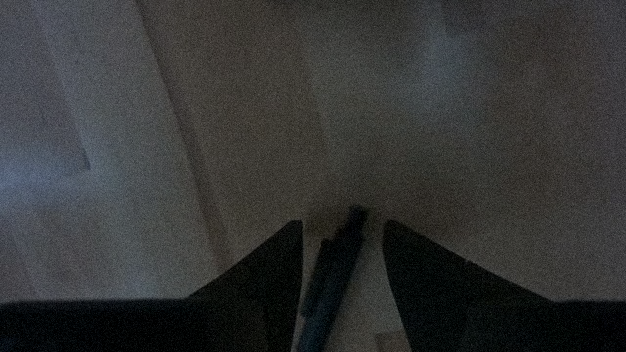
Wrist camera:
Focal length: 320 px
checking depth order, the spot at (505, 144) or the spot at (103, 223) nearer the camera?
The spot at (505, 144).

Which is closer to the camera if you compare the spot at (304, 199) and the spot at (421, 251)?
The spot at (421, 251).

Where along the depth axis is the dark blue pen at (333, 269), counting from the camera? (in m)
0.101 metres.

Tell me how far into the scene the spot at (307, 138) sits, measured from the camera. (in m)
0.097 metres.

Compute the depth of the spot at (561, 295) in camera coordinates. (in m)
0.094 metres.

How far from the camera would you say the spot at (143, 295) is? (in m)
0.119 metres.

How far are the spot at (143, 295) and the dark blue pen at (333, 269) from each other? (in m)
0.074 metres.

